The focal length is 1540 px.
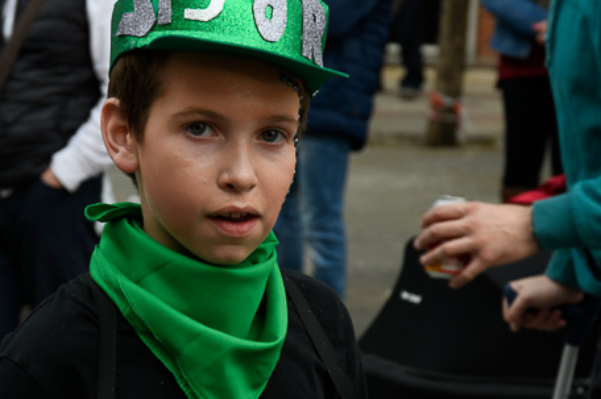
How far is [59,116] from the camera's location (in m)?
5.02

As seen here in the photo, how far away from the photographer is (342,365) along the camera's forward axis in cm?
201

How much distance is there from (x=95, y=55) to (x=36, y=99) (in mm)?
244

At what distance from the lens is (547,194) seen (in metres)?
3.81

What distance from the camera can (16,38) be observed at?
16.3ft

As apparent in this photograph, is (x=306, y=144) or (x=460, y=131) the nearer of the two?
(x=306, y=144)

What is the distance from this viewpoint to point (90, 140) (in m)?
4.95

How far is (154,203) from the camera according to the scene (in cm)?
186

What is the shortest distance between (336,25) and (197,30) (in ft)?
16.0

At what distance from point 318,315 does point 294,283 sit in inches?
2.1

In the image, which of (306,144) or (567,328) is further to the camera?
(306,144)

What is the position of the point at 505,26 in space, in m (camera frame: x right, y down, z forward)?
(0.97, -0.82, 7.35)

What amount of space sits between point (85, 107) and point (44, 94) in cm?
14

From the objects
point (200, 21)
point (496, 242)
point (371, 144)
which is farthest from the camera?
point (371, 144)

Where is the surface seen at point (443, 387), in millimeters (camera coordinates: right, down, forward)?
(358, 472, 3838)

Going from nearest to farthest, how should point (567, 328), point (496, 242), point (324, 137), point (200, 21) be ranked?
point (200, 21) → point (496, 242) → point (567, 328) → point (324, 137)

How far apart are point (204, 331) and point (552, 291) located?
1672 millimetres

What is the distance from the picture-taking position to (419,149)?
1338cm

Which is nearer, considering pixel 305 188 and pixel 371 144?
pixel 305 188

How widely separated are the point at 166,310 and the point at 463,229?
1.25 m

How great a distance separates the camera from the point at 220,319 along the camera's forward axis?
6.05ft

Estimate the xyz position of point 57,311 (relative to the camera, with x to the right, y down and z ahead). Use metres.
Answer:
(-0.30, 0.14, 1.85)

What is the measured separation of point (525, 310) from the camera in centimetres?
340
